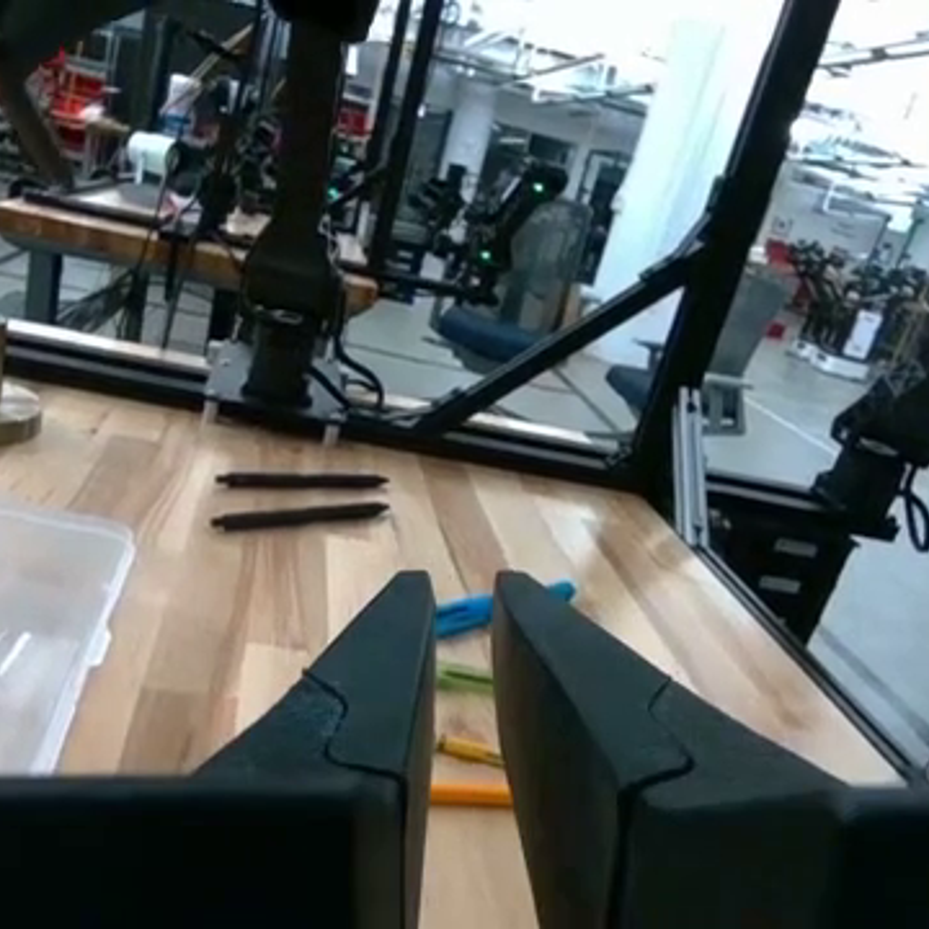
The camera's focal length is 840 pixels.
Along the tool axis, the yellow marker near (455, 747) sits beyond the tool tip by 0.223 metres.
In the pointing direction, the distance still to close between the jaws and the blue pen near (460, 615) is 0.341 metres.
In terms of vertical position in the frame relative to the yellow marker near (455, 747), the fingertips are further up.
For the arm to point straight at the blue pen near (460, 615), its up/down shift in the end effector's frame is 0.194 metres down.
